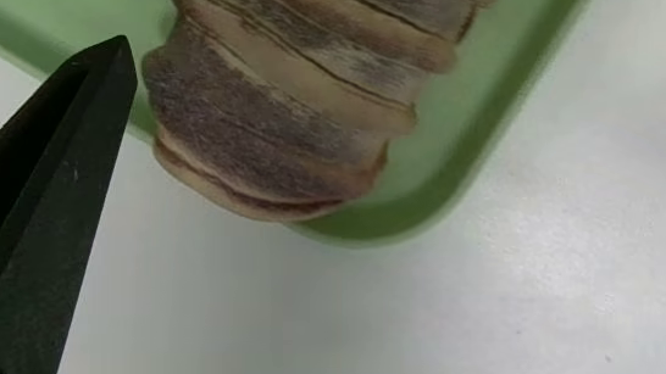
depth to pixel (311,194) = 0.193 m
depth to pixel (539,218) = 0.226 m
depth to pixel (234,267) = 0.242 m
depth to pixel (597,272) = 0.229 m
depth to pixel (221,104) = 0.186 m
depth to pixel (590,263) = 0.228 m
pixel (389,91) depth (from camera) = 0.184 m
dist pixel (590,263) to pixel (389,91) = 0.087 m
